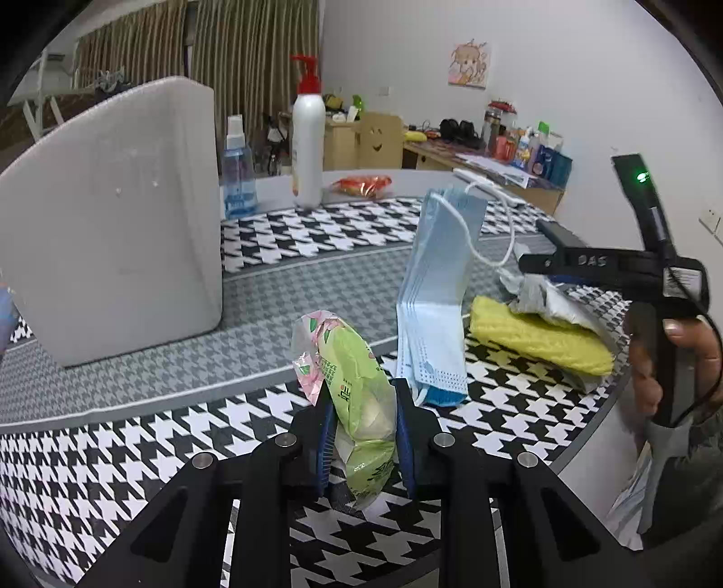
is the spot at pixel column 316, row 283 closer than 4 inches to the camera
Answer yes or no. No.
Can you tell how far the spot at pixel column 425, row 427 is from the camera? In inches, please. Spell it out. Three inches.
What's the depth to the spot at pixel column 167, row 303? In inches, please. Spell it out. Six inches.
What's the length of the vector from the spot at pixel column 380, row 136 to the spot at pixel column 554, row 129? In inches, please. Spell it out. Thirty-one inches.
Of the spot at pixel column 380, row 136 and the spot at pixel column 569, row 315, which sits deeper in the scene? The spot at pixel column 380, row 136.
